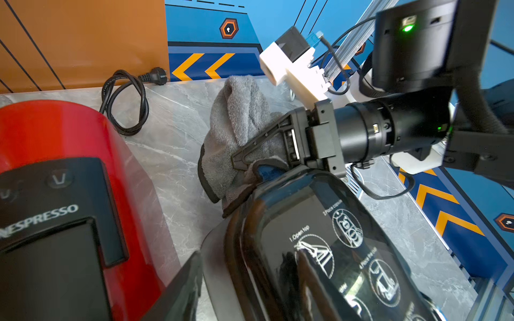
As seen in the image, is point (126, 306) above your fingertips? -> No
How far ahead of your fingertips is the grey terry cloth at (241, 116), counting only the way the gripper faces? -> Roughly 12.0 centimeters
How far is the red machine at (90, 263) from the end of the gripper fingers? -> Roughly 9.0 centimeters
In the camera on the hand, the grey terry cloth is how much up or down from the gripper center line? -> Up: 4.0 centimeters
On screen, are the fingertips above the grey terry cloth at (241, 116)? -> No
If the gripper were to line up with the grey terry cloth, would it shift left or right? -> Left
